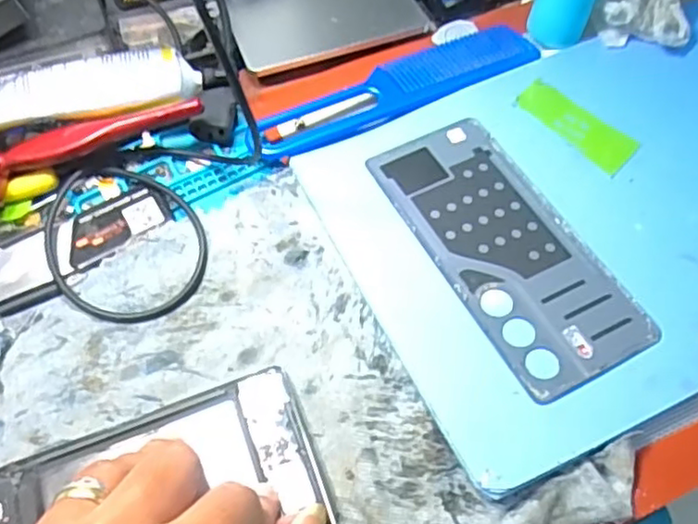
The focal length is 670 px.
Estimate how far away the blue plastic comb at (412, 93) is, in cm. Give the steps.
Edges: (262, 144), (522, 36)
True size ~ 16.6 cm
Apparent size = sqrt((522 - 262)**2 + (144 - 36)**2) = 282 px
Distance = focal length * true size / apparent size = 670 * 16.6 / 282 = 39.4 cm
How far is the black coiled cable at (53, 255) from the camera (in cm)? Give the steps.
Edges: (44, 245), (208, 245)
True size ~ 8.5 cm
Apparent size = 208 - 44 = 164 px
Distance = focal length * true size / apparent size = 670 * 8.5 / 164 = 34.7 cm
